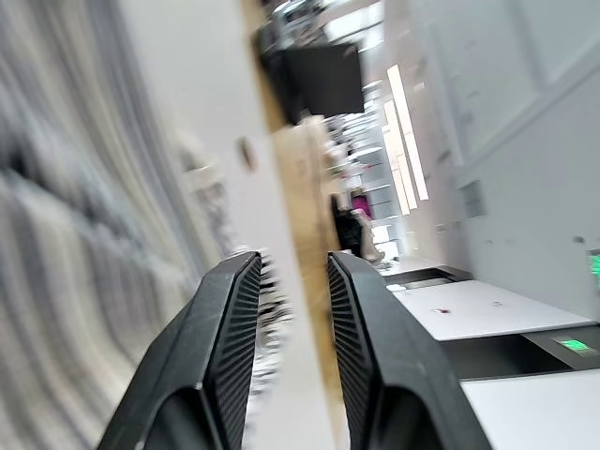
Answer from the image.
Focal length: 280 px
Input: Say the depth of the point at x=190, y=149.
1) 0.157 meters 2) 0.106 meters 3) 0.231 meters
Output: 3)
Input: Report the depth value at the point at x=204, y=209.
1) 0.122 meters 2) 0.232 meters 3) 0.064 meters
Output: 2)
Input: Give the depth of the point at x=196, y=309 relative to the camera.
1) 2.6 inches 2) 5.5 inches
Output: 1)
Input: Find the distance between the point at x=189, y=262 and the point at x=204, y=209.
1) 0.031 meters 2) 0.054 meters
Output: 2)
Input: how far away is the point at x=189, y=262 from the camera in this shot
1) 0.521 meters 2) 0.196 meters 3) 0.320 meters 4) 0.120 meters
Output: 2)
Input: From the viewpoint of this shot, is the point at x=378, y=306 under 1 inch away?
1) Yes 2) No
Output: 2)
